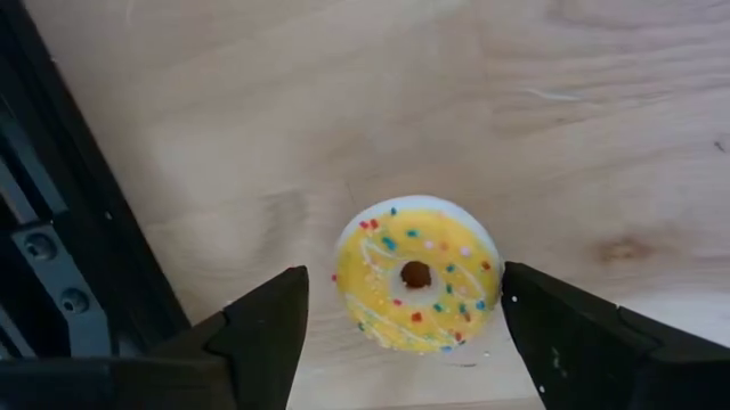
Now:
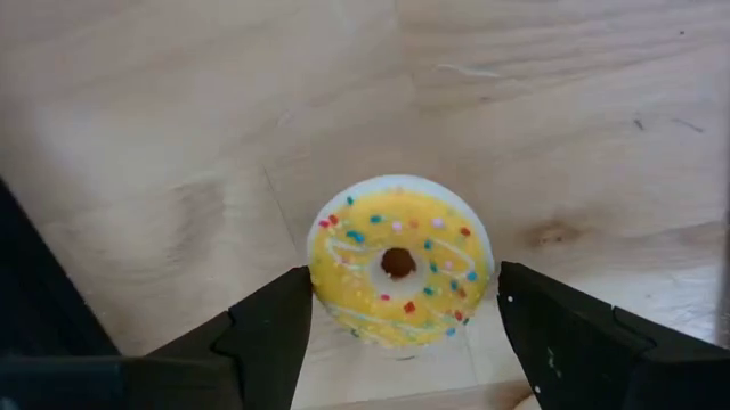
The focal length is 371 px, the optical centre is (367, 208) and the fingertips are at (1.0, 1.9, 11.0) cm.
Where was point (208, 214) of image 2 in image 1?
[292, 221]
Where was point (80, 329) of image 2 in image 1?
[173, 320]
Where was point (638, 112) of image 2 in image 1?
[718, 134]
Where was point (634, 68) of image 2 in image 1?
[717, 92]
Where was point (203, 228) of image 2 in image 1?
[286, 233]
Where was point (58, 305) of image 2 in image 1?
[156, 298]
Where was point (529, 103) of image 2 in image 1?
[606, 124]
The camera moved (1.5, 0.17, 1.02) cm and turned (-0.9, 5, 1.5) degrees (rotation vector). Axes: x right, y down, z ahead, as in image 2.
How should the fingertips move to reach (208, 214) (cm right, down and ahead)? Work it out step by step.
In image 1: (292, 221)
Lens distortion: small
With the camera's turn undone = (292, 221) rotated by (0.9, -5, -1.5) degrees = (258, 218)
Disparity in x = 258 - 208 = 50 px
Pixels from centre = 258 - 367 = -109 px
Depth = (focal length * move right - pixels from centre * move ahead) / disparity = (371 * 1.5 - (-109) * 1.02) / 50 = (556.5 - (-111.18)) / 50 = 667.68 / 50 = 13.4 cm
Right of the camera = (x - centre x) * depth / focal length = (208 - 367) * 13.4 / 371 = -5.7 cm
Down from the camera = (y - centre y) * depth / focal length = (214 - 208) * 13.4 / 371 = 0.2 cm
Offset = (right, down, depth) - fingertips = (-5.7, 0.2, 13.4) - (1.0, 1.9, 11.0) = (-6.7, -1.7, 2.4) cm
Between the fingers? no
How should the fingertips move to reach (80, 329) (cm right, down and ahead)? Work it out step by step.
In image 1: (173, 320)
Lens distortion: small
With the camera's turn undone = (173, 320) rotated by (0.9, -5, -1.5) degrees = (134, 325)
Disparity in x = 134 - 80 = 54 px
Pixels from centre = 134 - 367 = -233 px
Depth = (focal length * move right - pixels from centre * move ahead) / disparity = (371 * 1.5 - (-233) * 1.02) / 54 = (556.5 - (-237.66)) / 54 = 794.16 / 54 = 14.7 cm
Right of the camera ~ -11.6 cm
Down from the camera ~ 4.9 cm
Offset = (right, down, depth) - fingertips = (-11.6, 4.9, 14.7) - (1.0, 1.9, 11.0) = (-12.6, 3.0, 3.7) cm
Between the fingers? no
